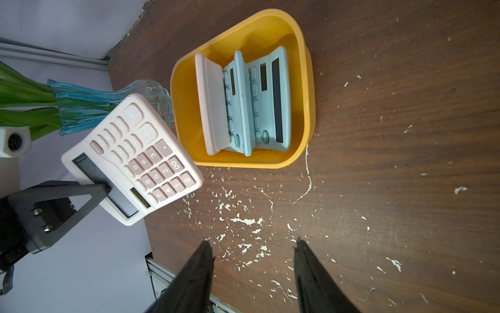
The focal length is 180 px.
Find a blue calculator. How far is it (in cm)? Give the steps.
Location: (254, 92)
Opposite edges: (200, 106), (290, 99)
Span in pixels = √((290 − 200)² + (106 − 99)²) = 90 px
True span ≈ 11.3 cm
Distance = focal length × true span / span in pixels = 180 × 11.3 / 90 = 22.6 cm
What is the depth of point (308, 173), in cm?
25.5
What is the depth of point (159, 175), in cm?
21.2
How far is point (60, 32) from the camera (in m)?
0.48
